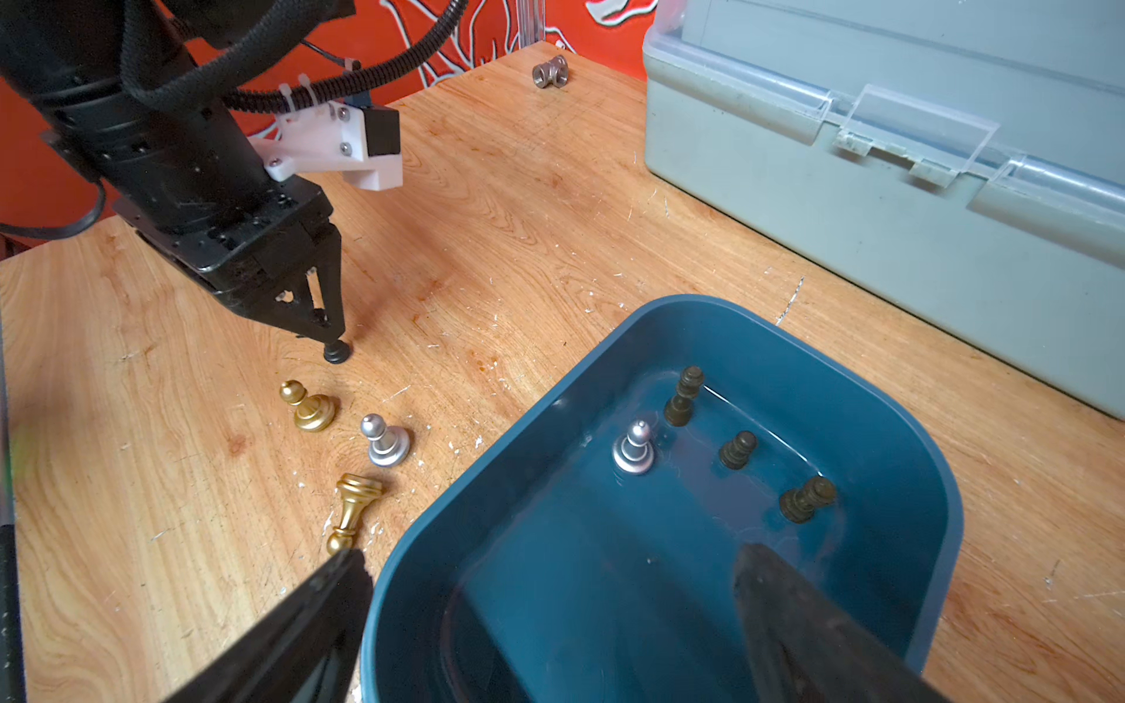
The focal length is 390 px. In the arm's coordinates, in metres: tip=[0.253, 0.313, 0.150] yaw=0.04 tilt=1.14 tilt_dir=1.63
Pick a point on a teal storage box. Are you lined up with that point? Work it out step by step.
Teal storage box: pixel (548, 414)
Spot straight below the gripper: (558, 628)
Gap right in the image ~ -0.005 m
Gap up in the image ~ 0.080 m
Image right, in the arm's axes = (cos(yaw), sin(yaw)) = (cos(0.04), sin(0.04)) = (0.999, 0.040)
Image up, in the arm's axes = (-sin(yaw), cos(yaw)) = (-0.040, 0.999)
Move = gap right * image right + gap up * image up = -0.005 * (0.999, 0.040) + 0.080 * (-0.040, 0.999) = (-0.008, 0.080) m
Target = tip + move = (0.253, 0.313) + (-0.008, 0.080) = (0.245, 0.393) m
Length of the move = sqrt((-0.008)**2 + 0.080**2) = 0.080 m
Lined up (within 0.02 m)? 0.080 >= 0.02, so no
